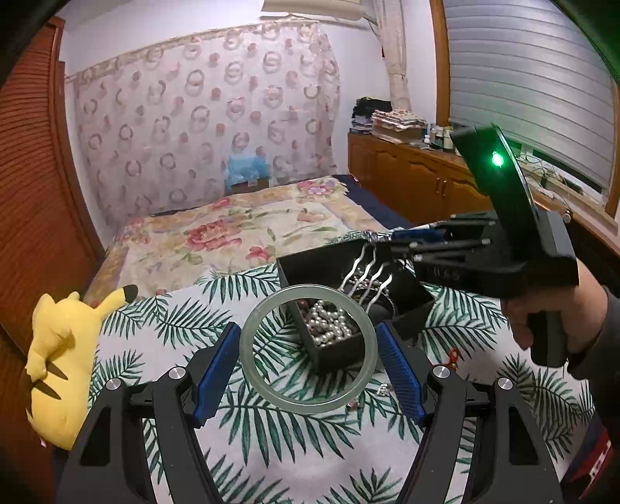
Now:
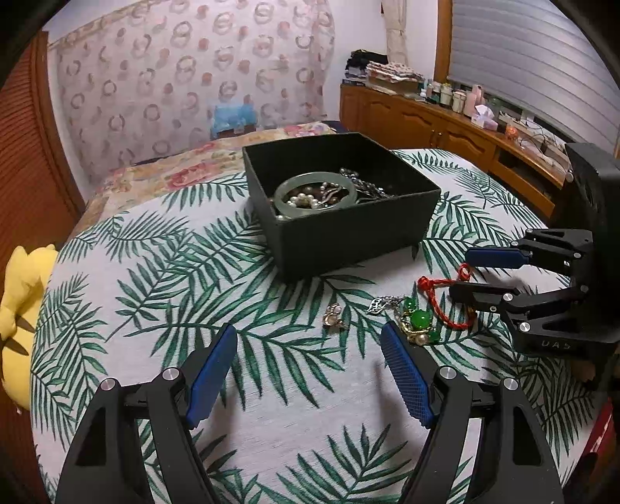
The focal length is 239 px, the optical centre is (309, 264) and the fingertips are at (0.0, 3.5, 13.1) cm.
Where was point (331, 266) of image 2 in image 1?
[351, 362]
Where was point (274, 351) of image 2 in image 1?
[313, 424]
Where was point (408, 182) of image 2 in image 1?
[411, 288]
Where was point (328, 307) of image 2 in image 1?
[349, 393]
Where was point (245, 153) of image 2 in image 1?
[277, 261]
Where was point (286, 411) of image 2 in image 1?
[322, 462]
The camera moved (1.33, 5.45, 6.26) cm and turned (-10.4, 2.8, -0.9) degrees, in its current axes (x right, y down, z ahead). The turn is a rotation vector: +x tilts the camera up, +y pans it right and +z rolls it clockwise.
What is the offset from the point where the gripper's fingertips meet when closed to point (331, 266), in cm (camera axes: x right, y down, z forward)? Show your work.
In image 1: (351, 362)
Lens distortion: too large to triangulate
Estimated depth ~ 17.0 cm
Right of the camera = (x - centre x) * depth / focal length = (331 - 309) * 17.0 / 239 = 1.6 cm
Down from the camera = (y - centre y) * depth / focal length = (266 - 264) * 17.0 / 239 = 0.1 cm
From the fingertips = (right, down, depth) - fingertips = (1.6, 0.1, 17.0) - (0.0, 3.5, 13.1) = (1.6, -3.4, 3.9) cm
If I closed now, would that point be between the fingertips? no
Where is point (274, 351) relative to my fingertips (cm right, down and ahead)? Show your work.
In image 1: (313, 424)
Lens distortion: significant, but it mostly cancels in the depth
Without the rotation = (313, 424) rotated by (10.4, -2.8, 0.9) degrees = (300, 367)
Parallax in x = 300 - 274 = 26 px
Pixels from centre = 300 - 309 = -9 px
Depth = (focal length * move right - pixels from centre * move ahead) / parallax = (239 * 1.33 - (-9) * 6.26) / 26 = (317.87 - (-56.34)) / 26 = 374.21 / 26 = 14.4 cm
Right of the camera ~ -2.3 cm
Down from the camera ~ 5.5 cm
From the fingertips = (right, down, depth) - fingertips = (-2.3, 5.5, 14.4) - (0.0, 3.5, 13.1) = (-2.3, 2.0, 1.3) cm
If I closed now, would that point be between the fingertips? no
